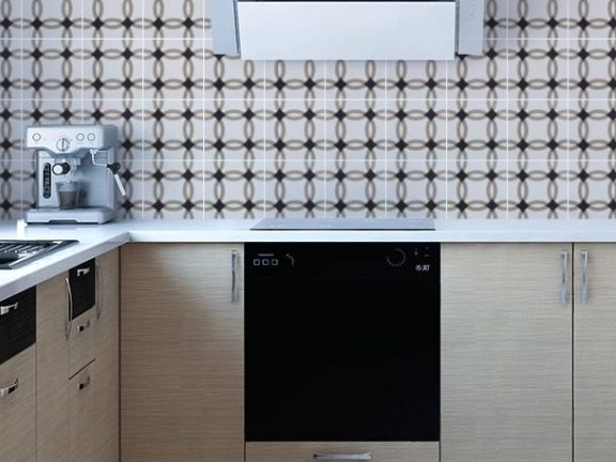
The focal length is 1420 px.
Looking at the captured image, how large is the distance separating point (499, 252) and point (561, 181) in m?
0.56

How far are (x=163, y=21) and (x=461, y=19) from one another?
1028 mm

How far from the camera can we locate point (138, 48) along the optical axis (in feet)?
16.0

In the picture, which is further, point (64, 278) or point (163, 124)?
point (163, 124)

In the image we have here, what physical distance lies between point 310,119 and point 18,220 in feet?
3.37

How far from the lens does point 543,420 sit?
14.2ft

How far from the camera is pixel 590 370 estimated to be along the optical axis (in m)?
4.29

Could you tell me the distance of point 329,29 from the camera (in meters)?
4.52

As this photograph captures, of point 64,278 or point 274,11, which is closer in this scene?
point 64,278

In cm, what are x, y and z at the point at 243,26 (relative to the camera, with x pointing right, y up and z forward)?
(-20, 65, 456)

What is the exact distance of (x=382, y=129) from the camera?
4794mm

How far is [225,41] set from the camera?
462 centimetres

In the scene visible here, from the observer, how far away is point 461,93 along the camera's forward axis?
476 cm

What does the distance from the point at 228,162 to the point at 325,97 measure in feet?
1.29

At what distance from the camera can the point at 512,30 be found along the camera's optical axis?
4743 millimetres

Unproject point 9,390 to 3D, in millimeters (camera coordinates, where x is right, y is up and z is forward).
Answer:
(-650, -351, 3198)

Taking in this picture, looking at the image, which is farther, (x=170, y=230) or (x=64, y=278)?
(x=170, y=230)

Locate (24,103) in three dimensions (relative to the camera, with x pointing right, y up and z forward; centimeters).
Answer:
(-94, 43, 492)

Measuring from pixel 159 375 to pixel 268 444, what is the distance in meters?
0.39

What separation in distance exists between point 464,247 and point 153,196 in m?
1.15

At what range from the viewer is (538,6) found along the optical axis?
4.74m
